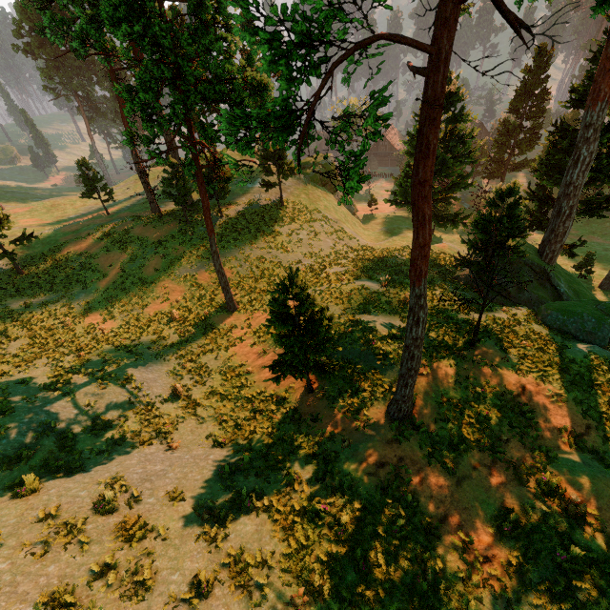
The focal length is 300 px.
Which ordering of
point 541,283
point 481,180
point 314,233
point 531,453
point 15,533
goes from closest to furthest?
point 15,533 < point 531,453 < point 541,283 < point 314,233 < point 481,180

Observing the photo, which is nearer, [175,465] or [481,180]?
[175,465]

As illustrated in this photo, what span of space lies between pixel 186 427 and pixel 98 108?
293 ft

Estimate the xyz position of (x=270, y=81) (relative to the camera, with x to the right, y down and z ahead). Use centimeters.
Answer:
(-162, -1040, 1419)

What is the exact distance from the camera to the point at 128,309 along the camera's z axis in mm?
23547

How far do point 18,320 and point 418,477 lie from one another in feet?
88.4

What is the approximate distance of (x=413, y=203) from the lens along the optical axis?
22.4 ft

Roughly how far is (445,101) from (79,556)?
33733 mm

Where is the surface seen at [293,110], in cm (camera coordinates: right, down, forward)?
(-25, -403, 630)

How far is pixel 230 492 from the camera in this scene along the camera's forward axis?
31.5ft

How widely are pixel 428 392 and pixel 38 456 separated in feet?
47.7

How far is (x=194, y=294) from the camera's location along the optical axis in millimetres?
24734

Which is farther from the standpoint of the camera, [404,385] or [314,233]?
[314,233]

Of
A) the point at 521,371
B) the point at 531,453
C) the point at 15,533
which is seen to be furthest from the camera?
the point at 521,371

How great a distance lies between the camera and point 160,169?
58531mm

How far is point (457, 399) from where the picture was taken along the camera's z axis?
38.5 feet

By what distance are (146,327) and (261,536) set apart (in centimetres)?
1721

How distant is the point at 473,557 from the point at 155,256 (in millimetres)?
28590

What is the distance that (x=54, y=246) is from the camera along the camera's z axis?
99.7 ft

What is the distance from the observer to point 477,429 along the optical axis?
35.5 ft

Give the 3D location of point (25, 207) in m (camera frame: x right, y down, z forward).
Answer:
(-39.78, -13.89, 43.38)

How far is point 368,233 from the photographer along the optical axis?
45594mm

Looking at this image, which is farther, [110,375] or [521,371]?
[110,375]
